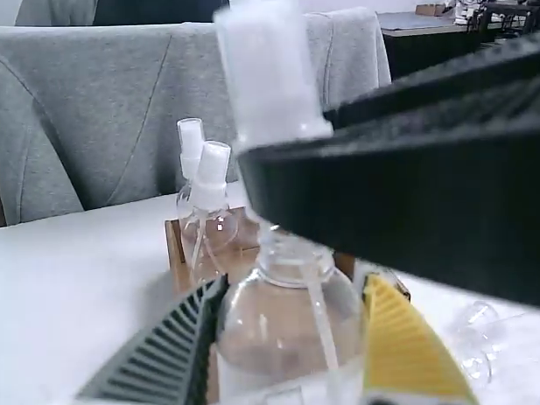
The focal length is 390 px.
The spot at pixel 214,261 sits 0.31 m from the camera.
From the viewpoint of this photo, the spot at pixel 192,145 is 0.28 m away.
In the real scene, the spot at pixel 214,261 and the spot at pixel 312,37 are separated by 0.31 m, point to point.
The nearer to the camera, of the spot at pixel 346,369 and the spot at pixel 312,37, is the spot at pixel 346,369.
Along the camera's viewing axis, the spot at pixel 232,175 is 0.52 m out.
In this image, the depth of the spot at pixel 129,63 is roughly 0.43 m.
Relative to the camera, the spot at pixel 128,136 sits at a depth of 0.47 m.
The segment joining the spot at pixel 192,145 and the spot at pixel 128,136 has a length of 0.23 m.
